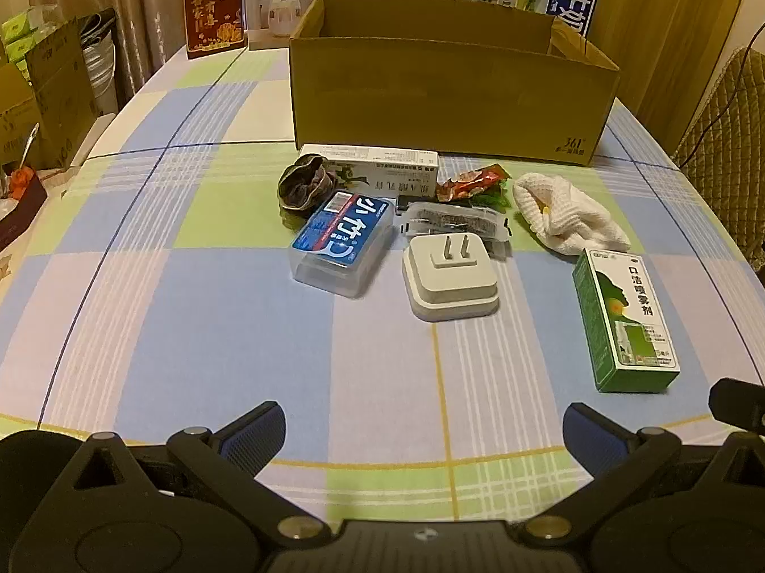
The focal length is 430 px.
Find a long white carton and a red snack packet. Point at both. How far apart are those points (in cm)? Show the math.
Long white carton: at (379, 166), depth ≈ 36.2 cm
Red snack packet: at (472, 181), depth ≈ 37.6 cm
Gap across the image ≈ 8.4 cm
Depth gap = 37.6 - 36.2 = 1.4 cm
Total distance = √(gap across the image² + depth gap²) = √(8.4² + 1.4²) = 8.5 cm
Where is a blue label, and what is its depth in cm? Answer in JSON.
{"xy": [344, 238], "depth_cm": 30.1}
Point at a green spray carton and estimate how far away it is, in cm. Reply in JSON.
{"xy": [626, 320], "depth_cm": 28.2}
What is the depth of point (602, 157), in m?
0.490
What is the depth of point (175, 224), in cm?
33.7
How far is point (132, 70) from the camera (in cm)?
121.3
